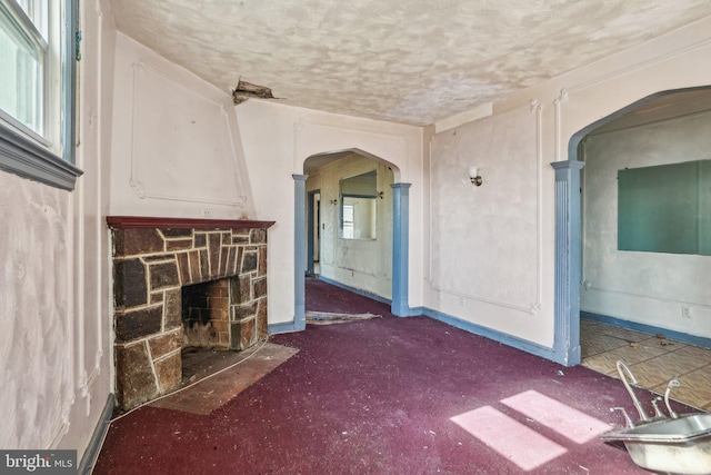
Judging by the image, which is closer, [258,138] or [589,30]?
[589,30]

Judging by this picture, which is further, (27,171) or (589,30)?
(589,30)

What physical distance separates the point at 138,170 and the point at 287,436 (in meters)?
2.01

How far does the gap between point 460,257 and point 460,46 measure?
94.3 inches

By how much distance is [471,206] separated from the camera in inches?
160

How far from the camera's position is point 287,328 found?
13.0 ft

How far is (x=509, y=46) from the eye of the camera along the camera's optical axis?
8.41 ft

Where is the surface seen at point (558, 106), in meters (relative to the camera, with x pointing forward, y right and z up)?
(3.10, 1.81, 1.17)

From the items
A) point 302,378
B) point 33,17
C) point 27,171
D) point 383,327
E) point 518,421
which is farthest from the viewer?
point 383,327

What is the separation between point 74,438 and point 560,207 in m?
3.62

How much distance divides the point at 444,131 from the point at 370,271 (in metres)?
2.70

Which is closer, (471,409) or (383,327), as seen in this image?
(471,409)

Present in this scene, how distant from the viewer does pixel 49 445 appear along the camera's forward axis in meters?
1.24

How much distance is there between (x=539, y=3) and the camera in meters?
2.08

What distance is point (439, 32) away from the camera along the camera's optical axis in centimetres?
241

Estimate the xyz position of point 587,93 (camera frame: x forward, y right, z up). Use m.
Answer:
(2.89, 1.94, 1.20)

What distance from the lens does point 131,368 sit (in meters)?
2.26

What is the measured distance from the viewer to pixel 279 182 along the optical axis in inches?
153

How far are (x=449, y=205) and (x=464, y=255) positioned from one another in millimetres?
677

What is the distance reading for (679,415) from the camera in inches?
75.0

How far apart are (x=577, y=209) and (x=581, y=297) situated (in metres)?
2.38

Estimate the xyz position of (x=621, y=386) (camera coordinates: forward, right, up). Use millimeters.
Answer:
(2650, 2037, -1139)

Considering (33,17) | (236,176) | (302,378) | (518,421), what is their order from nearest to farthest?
(33,17) → (518,421) → (302,378) → (236,176)
